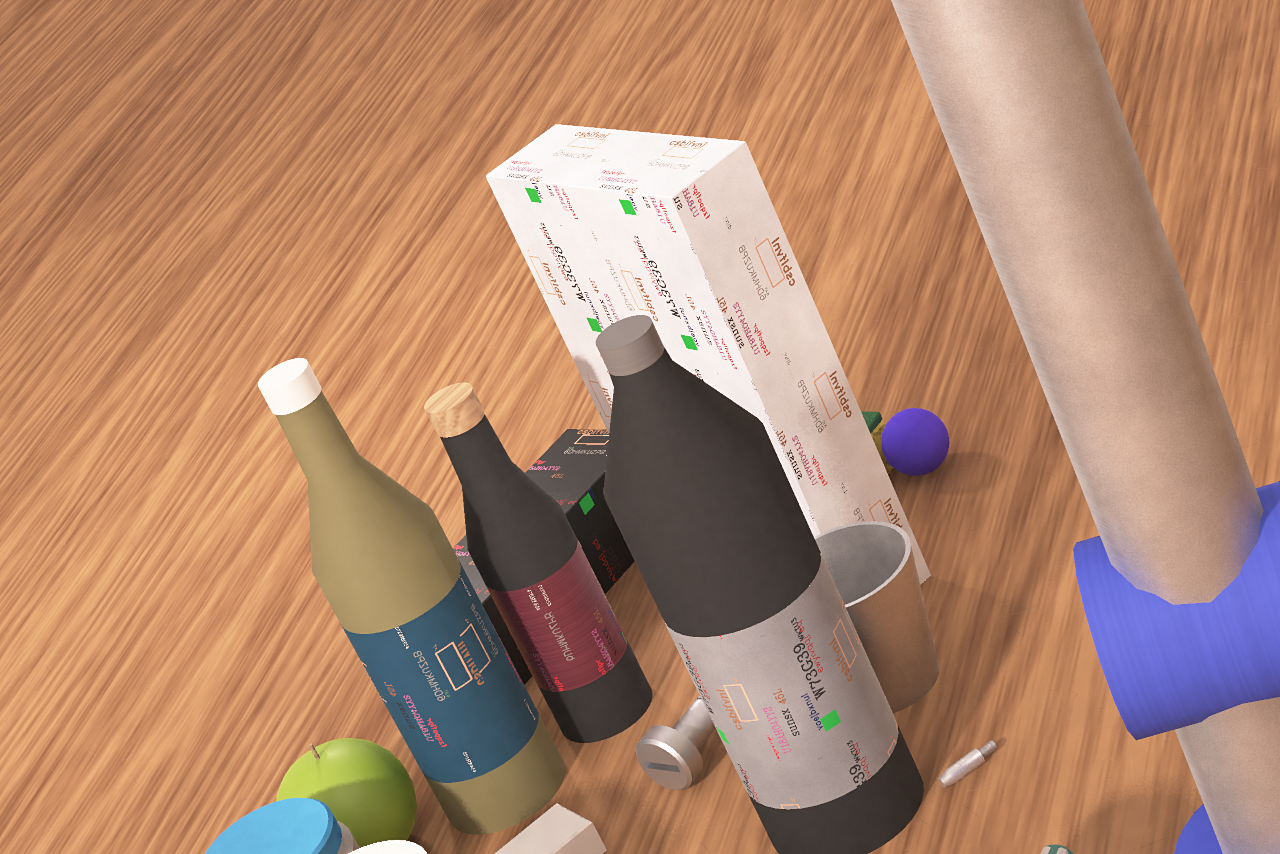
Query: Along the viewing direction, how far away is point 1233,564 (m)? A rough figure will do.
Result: Approximately 1.2 m
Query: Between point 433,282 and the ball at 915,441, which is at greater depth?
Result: Point 433,282
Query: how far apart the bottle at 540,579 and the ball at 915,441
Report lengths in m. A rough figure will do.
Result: Approximately 0.3 m
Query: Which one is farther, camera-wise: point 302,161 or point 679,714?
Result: Point 302,161
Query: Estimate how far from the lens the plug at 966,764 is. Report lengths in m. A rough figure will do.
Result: Approximately 1.5 m
